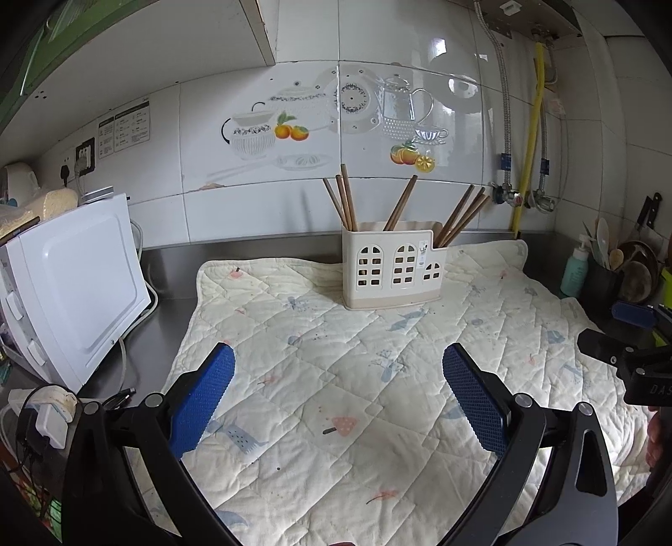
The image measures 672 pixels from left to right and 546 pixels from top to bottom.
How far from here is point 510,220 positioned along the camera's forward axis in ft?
1.830

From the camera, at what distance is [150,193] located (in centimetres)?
43.5

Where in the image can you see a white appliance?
(72, 285)

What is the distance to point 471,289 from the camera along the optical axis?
1.688ft

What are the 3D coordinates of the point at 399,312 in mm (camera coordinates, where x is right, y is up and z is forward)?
(107, -71, 445)

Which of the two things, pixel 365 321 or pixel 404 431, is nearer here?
pixel 404 431

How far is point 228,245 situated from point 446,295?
45.4cm

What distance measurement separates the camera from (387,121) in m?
0.446

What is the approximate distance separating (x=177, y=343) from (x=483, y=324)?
0.532 metres

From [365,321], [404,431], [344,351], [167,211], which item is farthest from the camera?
[167,211]

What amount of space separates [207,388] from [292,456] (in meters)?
0.181

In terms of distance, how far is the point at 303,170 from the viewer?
0.469m

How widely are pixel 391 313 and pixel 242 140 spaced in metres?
0.427

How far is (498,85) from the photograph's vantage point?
415 mm

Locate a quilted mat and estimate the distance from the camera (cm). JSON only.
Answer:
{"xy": [336, 378], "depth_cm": 30.6}

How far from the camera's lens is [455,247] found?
0.529 meters

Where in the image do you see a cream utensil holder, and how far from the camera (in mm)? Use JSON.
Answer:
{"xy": [393, 270], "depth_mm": 435}

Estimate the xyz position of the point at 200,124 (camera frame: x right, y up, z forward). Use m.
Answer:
(-0.276, 0.293, 0.399)

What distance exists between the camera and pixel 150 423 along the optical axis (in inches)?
1.99

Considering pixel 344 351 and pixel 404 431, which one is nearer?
pixel 404 431
